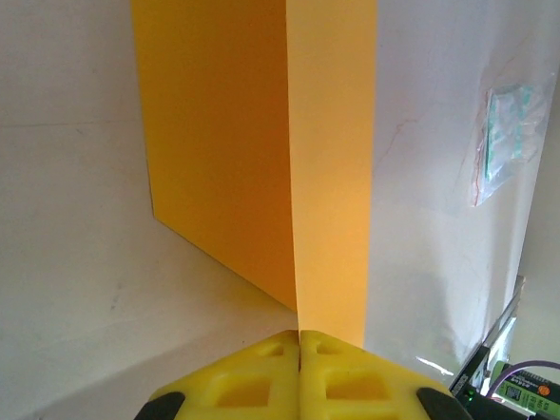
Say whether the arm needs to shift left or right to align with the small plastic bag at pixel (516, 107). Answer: right
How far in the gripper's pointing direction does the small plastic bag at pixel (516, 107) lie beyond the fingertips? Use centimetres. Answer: about 25.2 cm
